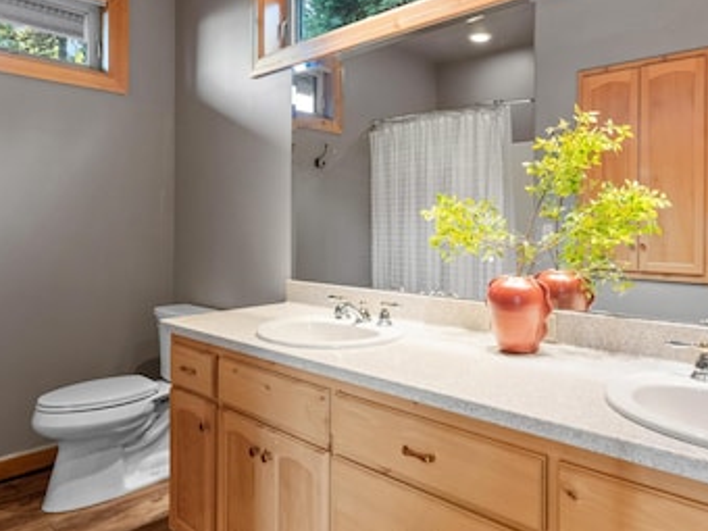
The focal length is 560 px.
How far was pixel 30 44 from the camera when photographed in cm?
276

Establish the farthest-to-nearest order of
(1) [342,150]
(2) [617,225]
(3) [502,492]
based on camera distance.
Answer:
(1) [342,150], (2) [617,225], (3) [502,492]

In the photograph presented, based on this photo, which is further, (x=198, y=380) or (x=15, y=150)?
(x=15, y=150)

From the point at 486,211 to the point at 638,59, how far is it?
60 cm

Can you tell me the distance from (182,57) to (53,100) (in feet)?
2.22

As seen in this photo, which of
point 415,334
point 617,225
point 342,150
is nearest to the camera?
point 617,225

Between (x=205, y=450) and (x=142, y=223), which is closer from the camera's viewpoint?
(x=205, y=450)

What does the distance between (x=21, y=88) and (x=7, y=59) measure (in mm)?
132

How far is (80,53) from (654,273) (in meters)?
2.88

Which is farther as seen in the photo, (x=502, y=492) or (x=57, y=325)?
(x=57, y=325)

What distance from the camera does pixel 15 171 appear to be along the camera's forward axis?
107 inches

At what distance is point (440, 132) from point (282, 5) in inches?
47.8

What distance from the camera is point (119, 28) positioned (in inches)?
116

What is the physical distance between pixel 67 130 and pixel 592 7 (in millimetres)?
2456

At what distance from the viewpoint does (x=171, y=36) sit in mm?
3132

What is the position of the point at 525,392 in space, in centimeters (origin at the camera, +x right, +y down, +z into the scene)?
(35, 25, 111)

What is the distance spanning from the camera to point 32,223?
2.78 metres

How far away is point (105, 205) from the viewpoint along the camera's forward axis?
2975 millimetres

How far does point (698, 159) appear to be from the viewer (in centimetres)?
124

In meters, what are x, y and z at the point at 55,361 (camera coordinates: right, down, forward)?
(-1.38, 0.44, 2.90)

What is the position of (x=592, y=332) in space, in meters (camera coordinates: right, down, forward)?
(0.65, 0.18, 1.45)

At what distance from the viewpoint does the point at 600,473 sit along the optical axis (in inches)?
35.4

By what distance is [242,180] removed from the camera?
273 cm
